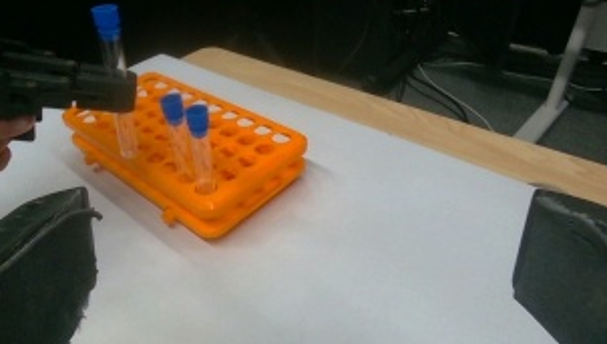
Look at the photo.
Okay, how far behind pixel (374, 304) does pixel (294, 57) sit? around 57.4 inches
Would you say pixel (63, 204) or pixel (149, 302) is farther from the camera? pixel (149, 302)
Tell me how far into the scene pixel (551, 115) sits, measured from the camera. around 63.1 inches
